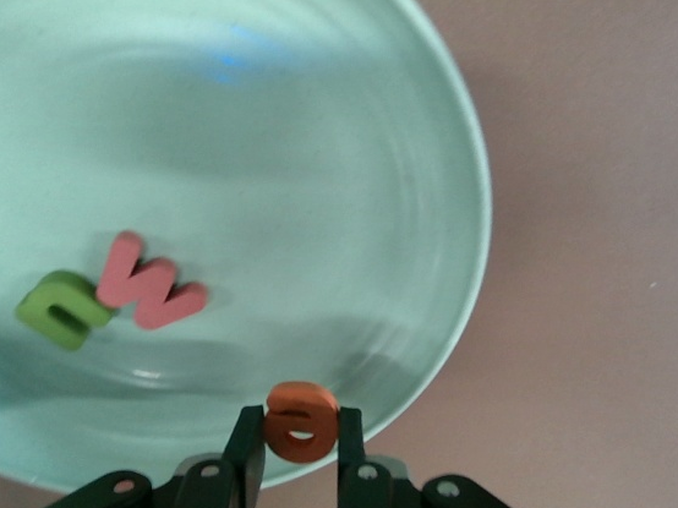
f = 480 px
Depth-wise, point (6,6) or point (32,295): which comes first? point (6,6)
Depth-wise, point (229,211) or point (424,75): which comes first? point (424,75)
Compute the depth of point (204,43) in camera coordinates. approximately 13.5cm
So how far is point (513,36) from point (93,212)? approximately 14.5cm
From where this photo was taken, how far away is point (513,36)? approximately 15.0cm
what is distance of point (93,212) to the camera approximately 15.1cm
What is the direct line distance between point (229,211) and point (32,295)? approximately 7.0cm
